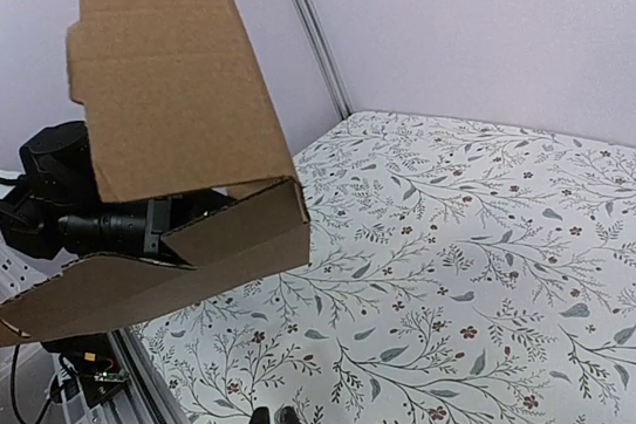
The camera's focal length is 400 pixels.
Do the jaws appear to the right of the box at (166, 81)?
yes
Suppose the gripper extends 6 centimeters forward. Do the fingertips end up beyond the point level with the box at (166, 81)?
yes
